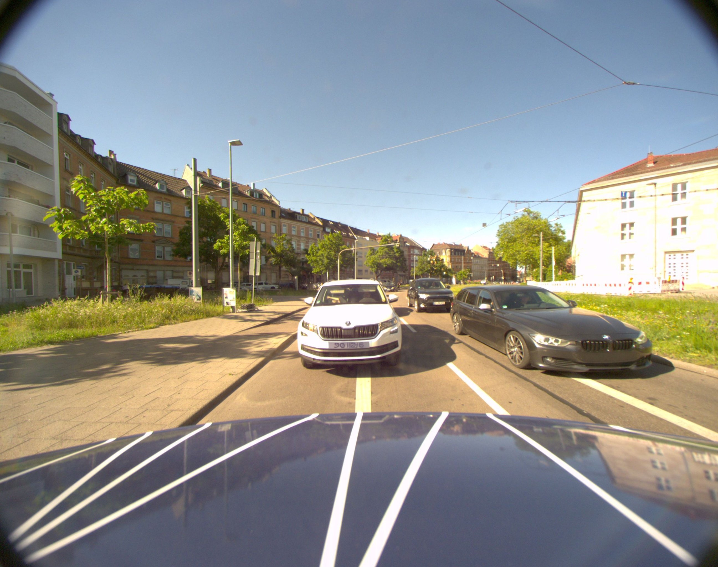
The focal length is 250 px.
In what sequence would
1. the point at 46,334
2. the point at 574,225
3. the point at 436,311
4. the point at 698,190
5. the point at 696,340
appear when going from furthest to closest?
the point at 574,225 > the point at 698,190 > the point at 436,311 > the point at 46,334 > the point at 696,340

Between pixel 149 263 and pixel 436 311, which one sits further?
pixel 149 263

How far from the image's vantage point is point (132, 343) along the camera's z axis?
21.7 ft

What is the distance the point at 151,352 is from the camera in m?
5.92

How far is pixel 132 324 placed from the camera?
27.2 feet

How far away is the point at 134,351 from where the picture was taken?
5982 mm

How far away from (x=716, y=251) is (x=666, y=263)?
3.24 m

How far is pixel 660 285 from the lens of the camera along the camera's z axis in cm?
1840

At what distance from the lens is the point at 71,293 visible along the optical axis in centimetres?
2569

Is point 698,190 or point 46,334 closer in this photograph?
point 46,334

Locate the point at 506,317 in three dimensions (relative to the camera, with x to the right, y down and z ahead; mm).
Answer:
(2854, 615, 4937)

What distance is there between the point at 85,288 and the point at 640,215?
200ft

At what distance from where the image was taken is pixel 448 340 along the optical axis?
7.06 metres

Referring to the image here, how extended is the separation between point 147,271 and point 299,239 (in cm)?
2984

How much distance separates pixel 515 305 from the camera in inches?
241

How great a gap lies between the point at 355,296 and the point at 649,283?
25558mm

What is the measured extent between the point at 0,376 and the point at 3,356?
1694 millimetres

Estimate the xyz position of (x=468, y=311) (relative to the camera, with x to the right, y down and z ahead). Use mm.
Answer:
(2726, 640, 6380)

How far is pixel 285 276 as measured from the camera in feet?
189

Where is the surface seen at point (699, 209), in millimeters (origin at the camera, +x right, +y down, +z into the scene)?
(33844, -7658, 25188)

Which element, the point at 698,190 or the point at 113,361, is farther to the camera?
the point at 698,190

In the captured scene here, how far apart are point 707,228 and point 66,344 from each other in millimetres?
46103

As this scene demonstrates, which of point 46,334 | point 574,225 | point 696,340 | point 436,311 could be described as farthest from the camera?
point 574,225
